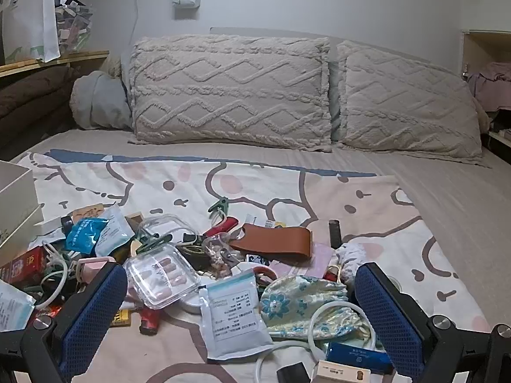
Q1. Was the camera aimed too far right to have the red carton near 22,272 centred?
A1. Yes

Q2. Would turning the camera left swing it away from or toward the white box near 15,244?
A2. Toward

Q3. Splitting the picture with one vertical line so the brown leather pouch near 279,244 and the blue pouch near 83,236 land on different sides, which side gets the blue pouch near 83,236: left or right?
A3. Left

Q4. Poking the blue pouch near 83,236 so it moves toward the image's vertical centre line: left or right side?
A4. Left

